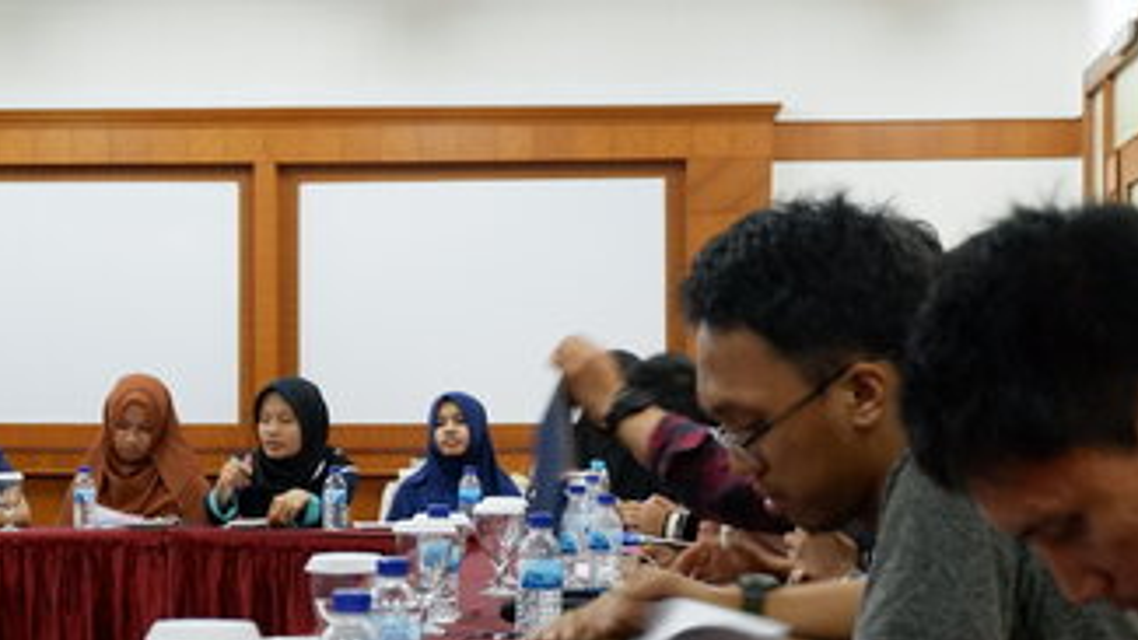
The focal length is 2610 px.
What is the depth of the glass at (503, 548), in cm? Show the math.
Endpoints: (498, 496), (498, 599)
True size: about 18.0 cm
Size in pixels = 599 - 496 = 103 px
Distance from the camera = focal length * true size / size in pixels = 2610 * 18.0 / 103 = 456.1 cm
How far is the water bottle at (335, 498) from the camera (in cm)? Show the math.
Endpoints: (335, 467), (335, 530)
True size: about 17.0 cm
Size in pixels = 530 - 467 = 63 px
Distance from the camera = focal length * true size / size in pixels = 2610 * 17.0 / 63 = 704.3 cm
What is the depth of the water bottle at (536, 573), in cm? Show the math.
Endpoints: (544, 512), (532, 635)
True size: about 17.5 cm
Size in pixels = sqrt((544 - 532)^2 + (635 - 512)^2) = 124 px
Distance from the camera = focal length * true size / size in pixels = 2610 * 17.5 / 124 = 368.3 cm
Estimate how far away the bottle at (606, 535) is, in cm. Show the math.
Endpoints: (606, 493), (606, 588)
True size: about 17.2 cm
Size in pixels = 588 - 493 = 95 px
Distance from the camera = focal length * true size / size in pixels = 2610 * 17.2 / 95 = 472.5 cm
